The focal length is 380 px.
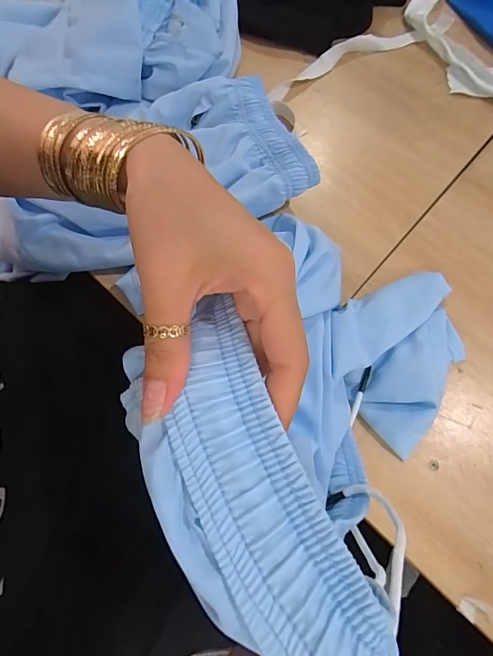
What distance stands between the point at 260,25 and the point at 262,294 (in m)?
0.54

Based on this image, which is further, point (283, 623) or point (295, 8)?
point (295, 8)

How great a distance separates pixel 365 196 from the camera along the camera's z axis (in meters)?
0.42

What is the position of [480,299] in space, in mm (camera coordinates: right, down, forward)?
(245, -31, 383)

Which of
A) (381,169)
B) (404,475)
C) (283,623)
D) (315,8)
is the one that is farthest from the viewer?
(315,8)

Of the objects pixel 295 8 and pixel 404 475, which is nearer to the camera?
pixel 404 475

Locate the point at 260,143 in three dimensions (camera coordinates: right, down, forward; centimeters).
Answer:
(1.5, -19.5, 38.1)

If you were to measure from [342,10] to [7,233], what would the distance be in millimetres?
515

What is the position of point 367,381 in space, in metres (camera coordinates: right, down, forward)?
(0.109, 0.046, 0.343)

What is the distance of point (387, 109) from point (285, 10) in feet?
0.69

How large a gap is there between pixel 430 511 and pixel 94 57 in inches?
22.26

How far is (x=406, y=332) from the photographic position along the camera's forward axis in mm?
345

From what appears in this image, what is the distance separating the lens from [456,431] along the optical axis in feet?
1.13

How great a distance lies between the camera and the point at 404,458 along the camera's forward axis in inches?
13.33

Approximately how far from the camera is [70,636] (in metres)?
0.34

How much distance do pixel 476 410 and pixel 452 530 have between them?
10.2 centimetres

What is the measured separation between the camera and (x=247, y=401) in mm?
160

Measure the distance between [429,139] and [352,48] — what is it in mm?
177

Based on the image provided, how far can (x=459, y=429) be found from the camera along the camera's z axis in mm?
345

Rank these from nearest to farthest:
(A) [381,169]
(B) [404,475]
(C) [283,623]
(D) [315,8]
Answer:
(C) [283,623], (B) [404,475], (A) [381,169], (D) [315,8]

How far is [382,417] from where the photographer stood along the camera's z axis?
13.23 inches

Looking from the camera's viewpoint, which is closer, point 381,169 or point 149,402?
point 149,402

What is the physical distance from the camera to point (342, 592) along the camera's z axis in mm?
141
